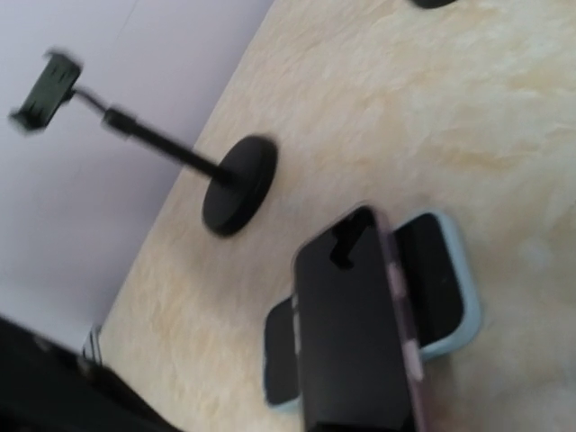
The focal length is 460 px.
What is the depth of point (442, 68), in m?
0.29
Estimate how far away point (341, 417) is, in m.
0.21
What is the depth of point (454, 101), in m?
0.27
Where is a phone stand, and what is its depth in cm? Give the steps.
Position in the image: (243, 177)
Endpoints: (39, 77), (264, 197)
Apparent size = sqrt((264 - 39)^2 + (197 - 77)^2) = 255 px
Physical size ≈ 22.0 cm
Distance from the camera = focal length * physical size / apparent size = 460 * 22.0 / 255 = 39.7 cm
